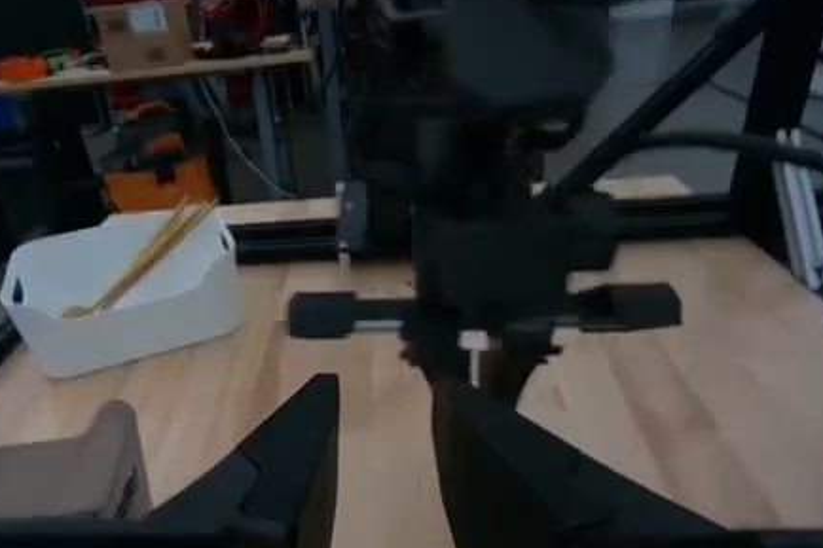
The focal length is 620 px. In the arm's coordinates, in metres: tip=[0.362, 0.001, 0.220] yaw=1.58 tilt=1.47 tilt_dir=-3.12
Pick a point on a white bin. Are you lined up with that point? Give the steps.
White bin: at (177, 310)
Going straight down, the gripper lands: below the picture
Error right in the picture ≈ -0.163 m
Error up in the picture ≈ 0.379 m
Picture right, in the arm's axes = (cos(yaw), sin(yaw)) = (cos(1.58), sin(1.58)) = (-0.009, 1.000)
Picture up, in the arm's axes = (-sin(yaw), cos(yaw)) = (-1.000, -0.009)
Move = error right × picture right + error up × picture up = -0.163 × (-0.009, 1.000) + 0.379 × (-1.000, -0.009) = (-0.378, -0.166) m
Goal = tip + move = (0.362, 0.001) + (-0.378, -0.166) = (-0.016, -0.165) m
Distance to move = √((-0.378)² + (-0.166)²) = 0.413 m
Lined up (within 0.02 m)? 0.413 ≥ 0.02, so no
